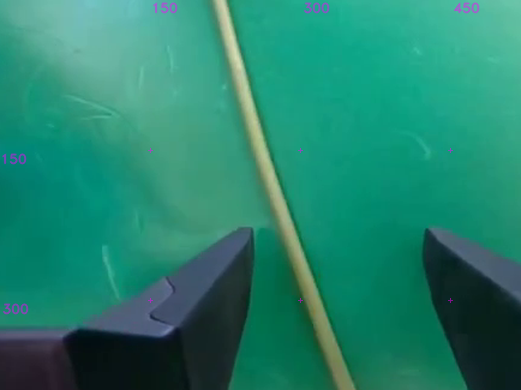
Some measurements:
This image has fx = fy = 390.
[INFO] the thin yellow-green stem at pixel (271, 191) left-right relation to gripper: left
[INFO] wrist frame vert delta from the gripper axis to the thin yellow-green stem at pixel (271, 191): up by 0.9 cm
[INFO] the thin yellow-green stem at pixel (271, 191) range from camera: 12.3 cm
